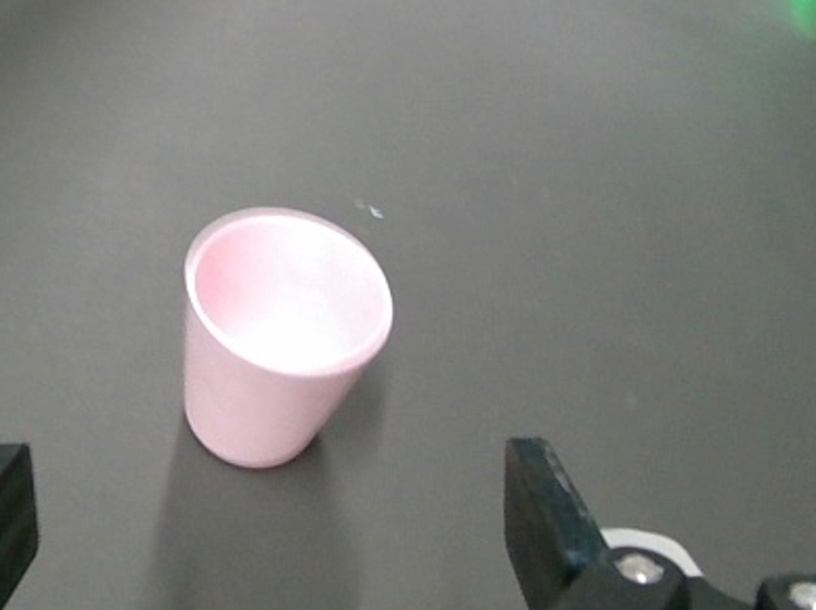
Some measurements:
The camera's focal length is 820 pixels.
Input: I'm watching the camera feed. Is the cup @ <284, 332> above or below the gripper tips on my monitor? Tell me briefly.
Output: The cup @ <284, 332> appears above the gripper tips in the photo.
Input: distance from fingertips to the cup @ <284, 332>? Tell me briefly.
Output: Straight-line range from the fingertips to the cup @ <284, 332>: 17.8 centimeters.
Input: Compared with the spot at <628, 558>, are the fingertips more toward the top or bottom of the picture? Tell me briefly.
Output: The fingertips are nearer the top of the picture than the spot at <628, 558>.
